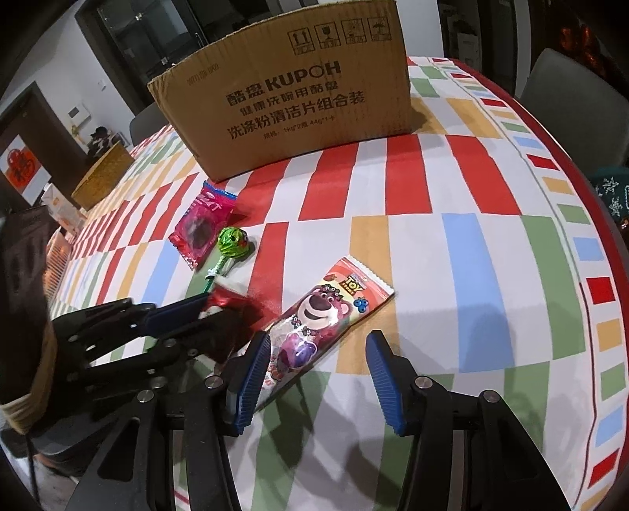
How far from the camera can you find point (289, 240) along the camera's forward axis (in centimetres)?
18.3

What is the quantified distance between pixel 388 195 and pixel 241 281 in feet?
0.43

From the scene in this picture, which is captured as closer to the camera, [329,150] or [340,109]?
[340,109]

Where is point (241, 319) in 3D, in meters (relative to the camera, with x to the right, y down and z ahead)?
(-0.053, 0.034, 0.160)

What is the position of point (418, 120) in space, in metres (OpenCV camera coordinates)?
(0.116, -0.174, 0.224)

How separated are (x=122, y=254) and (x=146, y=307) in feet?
0.72

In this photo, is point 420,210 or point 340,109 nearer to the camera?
point 420,210

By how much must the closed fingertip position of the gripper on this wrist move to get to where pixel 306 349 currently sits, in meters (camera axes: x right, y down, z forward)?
(-0.008, 0.007, 0.001)

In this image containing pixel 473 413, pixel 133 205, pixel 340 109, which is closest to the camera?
pixel 473 413

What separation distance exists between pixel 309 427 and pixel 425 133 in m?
0.28

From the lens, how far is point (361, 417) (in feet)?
0.37

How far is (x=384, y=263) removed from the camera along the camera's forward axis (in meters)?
0.15

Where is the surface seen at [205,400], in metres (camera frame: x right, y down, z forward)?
(-0.037, 0.043, 0.066)

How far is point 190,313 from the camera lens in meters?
0.14

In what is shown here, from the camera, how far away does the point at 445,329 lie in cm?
12.1

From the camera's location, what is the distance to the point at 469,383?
0.336 ft

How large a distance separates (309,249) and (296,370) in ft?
0.28

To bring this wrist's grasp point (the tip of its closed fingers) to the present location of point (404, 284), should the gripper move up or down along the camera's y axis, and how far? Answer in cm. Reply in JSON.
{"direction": "up", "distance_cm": 2.8}

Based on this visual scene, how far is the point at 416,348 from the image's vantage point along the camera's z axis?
0.12 m

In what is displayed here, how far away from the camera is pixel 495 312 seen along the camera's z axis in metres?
0.12

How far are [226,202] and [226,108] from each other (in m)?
0.09

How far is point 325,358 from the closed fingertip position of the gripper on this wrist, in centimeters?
1.5

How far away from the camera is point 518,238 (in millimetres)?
130

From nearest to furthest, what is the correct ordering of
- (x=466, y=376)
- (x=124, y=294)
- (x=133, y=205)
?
(x=466, y=376) → (x=124, y=294) → (x=133, y=205)

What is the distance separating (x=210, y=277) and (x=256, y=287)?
3.7 cm

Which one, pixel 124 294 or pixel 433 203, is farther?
pixel 124 294

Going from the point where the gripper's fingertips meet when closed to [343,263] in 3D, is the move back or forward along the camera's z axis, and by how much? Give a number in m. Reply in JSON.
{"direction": "forward", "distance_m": 0.022}
